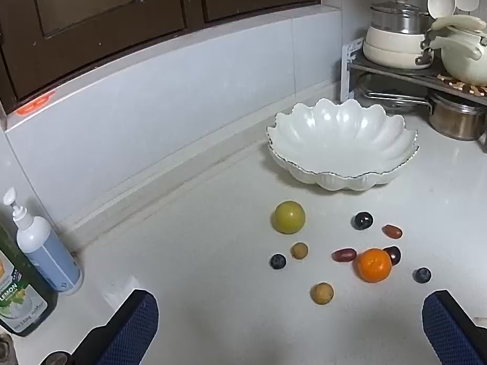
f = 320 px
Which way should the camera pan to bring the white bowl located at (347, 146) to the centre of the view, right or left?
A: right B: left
A

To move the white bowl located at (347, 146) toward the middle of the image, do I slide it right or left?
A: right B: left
B

